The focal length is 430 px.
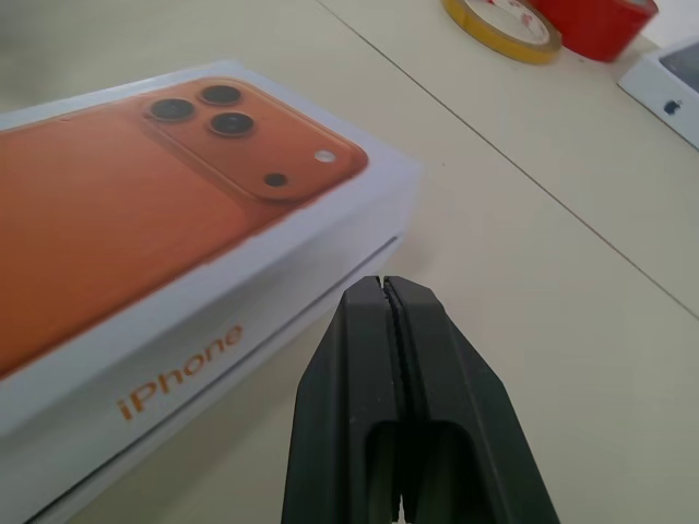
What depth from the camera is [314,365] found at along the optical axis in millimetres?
75

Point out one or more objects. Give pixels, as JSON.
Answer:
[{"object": "lid", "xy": [141, 240]}]

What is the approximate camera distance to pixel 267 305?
110 millimetres

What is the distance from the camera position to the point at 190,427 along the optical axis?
11.6cm

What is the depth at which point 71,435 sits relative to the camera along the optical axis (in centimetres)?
8.3

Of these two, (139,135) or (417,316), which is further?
(139,135)

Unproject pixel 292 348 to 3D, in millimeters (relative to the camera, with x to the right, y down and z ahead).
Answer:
(-16, 26, 130)

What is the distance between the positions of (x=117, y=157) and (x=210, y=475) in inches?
3.49

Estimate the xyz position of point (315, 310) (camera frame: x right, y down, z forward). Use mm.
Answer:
(-9, 15, 131)

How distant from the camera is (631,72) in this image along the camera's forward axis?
13.78 inches

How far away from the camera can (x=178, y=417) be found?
107 mm

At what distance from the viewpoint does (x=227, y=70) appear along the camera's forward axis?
6.38 inches

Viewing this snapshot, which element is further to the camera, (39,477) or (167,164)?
(167,164)

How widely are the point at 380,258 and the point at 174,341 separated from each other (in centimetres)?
8.0

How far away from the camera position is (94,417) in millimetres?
85

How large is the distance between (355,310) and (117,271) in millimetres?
54

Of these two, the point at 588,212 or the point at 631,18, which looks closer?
the point at 588,212

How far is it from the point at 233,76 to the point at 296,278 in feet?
0.299
